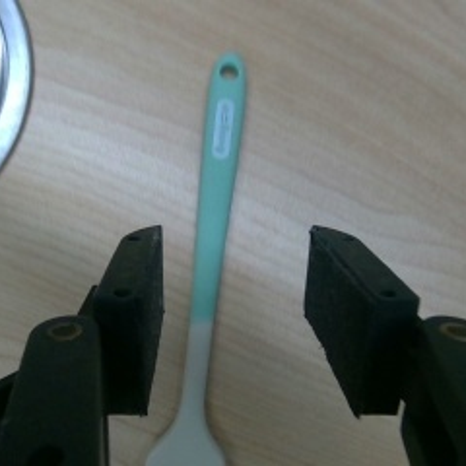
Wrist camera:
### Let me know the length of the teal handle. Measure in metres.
0.110m.

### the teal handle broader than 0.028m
No.

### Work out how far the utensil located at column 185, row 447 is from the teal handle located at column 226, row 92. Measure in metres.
0.144m.

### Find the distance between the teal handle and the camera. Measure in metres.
0.173m.

